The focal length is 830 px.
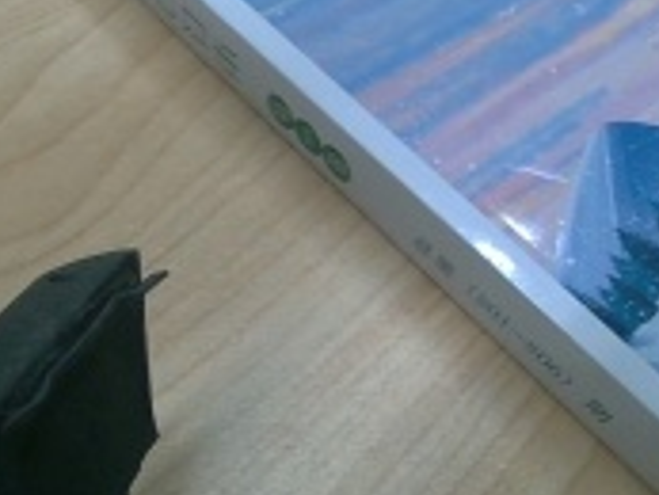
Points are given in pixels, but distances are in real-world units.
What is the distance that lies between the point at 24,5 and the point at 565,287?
11.7cm

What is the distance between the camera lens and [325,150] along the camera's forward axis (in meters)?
0.139

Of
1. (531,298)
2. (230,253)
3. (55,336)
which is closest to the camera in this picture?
(55,336)

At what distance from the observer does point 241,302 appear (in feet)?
0.430

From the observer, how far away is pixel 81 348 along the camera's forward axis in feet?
0.237

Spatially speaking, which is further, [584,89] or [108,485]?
[584,89]

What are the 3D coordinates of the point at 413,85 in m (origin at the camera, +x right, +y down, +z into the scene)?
(0.014, -0.027, 0.136)

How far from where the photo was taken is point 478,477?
0.118 m

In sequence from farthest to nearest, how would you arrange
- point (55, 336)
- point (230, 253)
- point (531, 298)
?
point (230, 253) → point (531, 298) → point (55, 336)

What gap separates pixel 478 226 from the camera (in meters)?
0.121

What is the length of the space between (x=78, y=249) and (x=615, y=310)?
8.3cm

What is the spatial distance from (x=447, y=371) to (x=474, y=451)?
0.043 ft

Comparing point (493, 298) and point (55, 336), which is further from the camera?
point (493, 298)

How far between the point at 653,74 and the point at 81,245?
0.331 feet

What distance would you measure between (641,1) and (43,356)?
12.9 centimetres

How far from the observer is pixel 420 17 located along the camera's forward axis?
14.5 centimetres

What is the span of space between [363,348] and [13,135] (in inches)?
2.84

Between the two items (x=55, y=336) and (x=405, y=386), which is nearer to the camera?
(x=55, y=336)

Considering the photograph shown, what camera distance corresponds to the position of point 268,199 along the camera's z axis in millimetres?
142

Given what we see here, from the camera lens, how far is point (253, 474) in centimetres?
11.6

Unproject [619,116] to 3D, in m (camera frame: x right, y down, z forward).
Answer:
(0.048, -0.022, 0.135)

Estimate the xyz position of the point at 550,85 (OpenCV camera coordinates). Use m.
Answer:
(0.037, -0.027, 0.138)

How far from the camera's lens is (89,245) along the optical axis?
0.443ft
